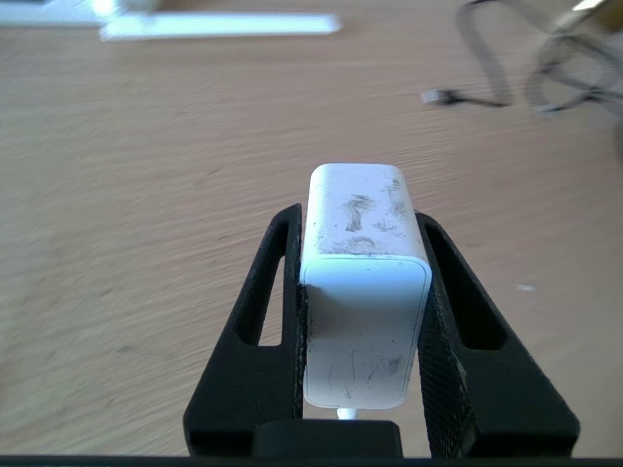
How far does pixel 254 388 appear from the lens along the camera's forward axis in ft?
0.232

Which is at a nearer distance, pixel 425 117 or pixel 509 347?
pixel 509 347

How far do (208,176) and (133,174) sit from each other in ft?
0.161

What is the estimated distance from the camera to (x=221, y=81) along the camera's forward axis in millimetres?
337

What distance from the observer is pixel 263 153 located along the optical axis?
0.326 m

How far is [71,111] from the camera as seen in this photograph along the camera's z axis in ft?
0.933

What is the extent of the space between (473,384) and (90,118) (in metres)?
0.297

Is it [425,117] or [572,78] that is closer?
[425,117]

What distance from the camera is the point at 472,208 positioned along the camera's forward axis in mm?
381

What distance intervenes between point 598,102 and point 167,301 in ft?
1.838

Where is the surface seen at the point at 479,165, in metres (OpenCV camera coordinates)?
(0.161, -0.065, 0.405)

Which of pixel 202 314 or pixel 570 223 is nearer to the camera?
pixel 202 314

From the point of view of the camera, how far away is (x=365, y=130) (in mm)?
373

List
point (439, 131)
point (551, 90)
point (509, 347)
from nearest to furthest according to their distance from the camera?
point (509, 347), point (439, 131), point (551, 90)

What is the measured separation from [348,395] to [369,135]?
29.1cm

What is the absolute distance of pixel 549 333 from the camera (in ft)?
1.170

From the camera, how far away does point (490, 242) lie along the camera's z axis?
37.3 centimetres

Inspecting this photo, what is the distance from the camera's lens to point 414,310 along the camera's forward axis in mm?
97

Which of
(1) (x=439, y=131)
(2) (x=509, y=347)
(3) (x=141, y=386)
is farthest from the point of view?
(1) (x=439, y=131)

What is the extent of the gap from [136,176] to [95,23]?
0.407ft

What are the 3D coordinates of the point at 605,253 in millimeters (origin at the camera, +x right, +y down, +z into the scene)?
(298, 21, 422)

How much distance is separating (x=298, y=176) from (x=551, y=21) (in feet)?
1.547

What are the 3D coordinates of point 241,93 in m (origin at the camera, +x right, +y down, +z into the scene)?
(-0.056, -0.112, 0.341)
